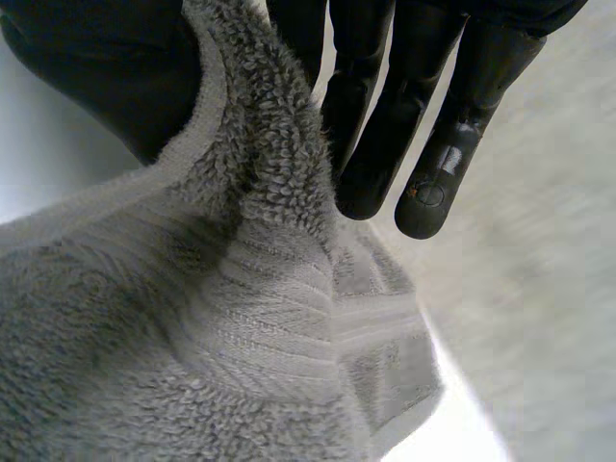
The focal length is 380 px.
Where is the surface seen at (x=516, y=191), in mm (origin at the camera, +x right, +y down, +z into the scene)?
(267, -46, 475)

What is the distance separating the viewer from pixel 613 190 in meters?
0.45

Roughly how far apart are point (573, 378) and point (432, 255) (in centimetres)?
24.1

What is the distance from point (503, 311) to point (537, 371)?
3.71 inches

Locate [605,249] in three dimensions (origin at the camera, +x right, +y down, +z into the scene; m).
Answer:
(0.372, 0.027, 0.464)

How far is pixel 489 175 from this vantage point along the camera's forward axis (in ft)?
1.57

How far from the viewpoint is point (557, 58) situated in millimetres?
440

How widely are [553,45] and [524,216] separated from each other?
0.20 meters

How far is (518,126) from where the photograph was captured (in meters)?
0.46

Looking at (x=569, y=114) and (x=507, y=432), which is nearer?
(x=569, y=114)

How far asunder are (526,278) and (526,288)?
1.3 cm

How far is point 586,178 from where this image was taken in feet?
1.49

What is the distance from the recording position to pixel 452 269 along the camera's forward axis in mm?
514

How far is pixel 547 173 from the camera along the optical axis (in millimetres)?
463

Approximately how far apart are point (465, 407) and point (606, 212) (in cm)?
32.3

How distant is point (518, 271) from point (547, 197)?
0.10 metres

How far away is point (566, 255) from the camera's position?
0.48m

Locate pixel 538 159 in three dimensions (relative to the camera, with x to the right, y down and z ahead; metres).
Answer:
(0.288, -0.084, 0.463)

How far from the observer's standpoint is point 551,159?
0.46m
